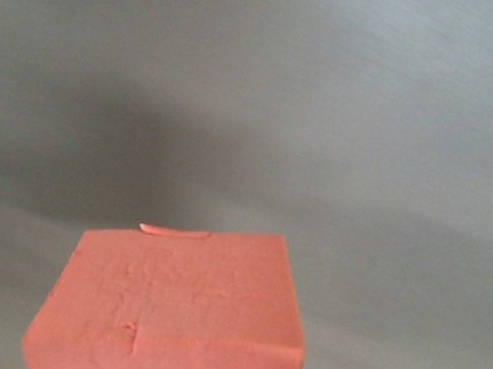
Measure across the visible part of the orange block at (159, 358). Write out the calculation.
Actual size: about 6.0 cm
Edge pixels: (26, 358), (302, 358)
Size in the image = 302 - 26 = 276 px
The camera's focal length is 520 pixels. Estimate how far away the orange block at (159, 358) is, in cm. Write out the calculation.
Depth = focal length * actual size / size in the image = 520 * 6.0 / 276 = 11.3 cm
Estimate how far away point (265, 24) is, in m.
0.23
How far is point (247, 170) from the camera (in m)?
0.26
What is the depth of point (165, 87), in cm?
24.7
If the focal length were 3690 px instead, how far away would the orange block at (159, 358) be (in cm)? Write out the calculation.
Depth = focal length * actual size / size in the image = 3690 * 6.0 / 276 = 80.2 cm
